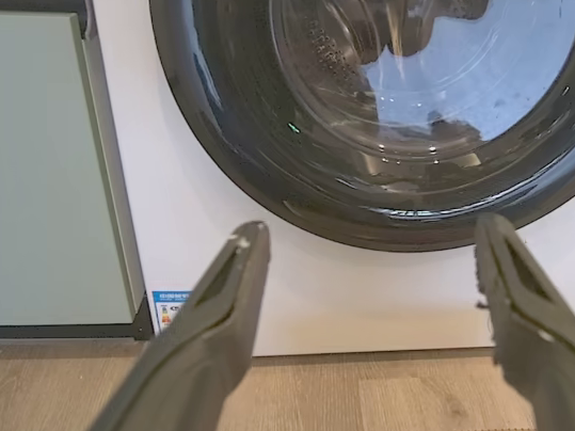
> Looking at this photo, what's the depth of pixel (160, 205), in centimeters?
Maybe 60.2 centimeters.
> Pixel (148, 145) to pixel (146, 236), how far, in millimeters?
About 119 millimeters.
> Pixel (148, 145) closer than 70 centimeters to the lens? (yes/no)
Yes.
